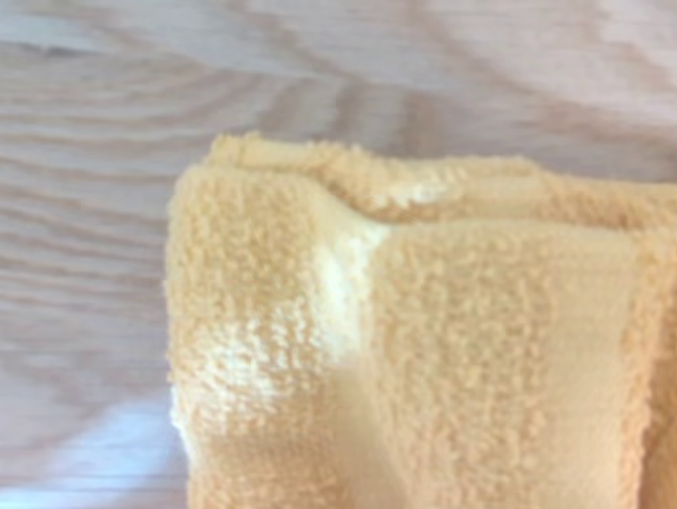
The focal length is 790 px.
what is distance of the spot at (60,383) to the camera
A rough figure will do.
155 millimetres

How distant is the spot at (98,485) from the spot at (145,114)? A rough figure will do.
73 millimetres

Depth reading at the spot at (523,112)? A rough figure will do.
164 millimetres

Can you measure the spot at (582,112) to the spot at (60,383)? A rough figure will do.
118 millimetres

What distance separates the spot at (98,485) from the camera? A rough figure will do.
154 millimetres

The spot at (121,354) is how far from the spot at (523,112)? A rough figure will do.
94 millimetres

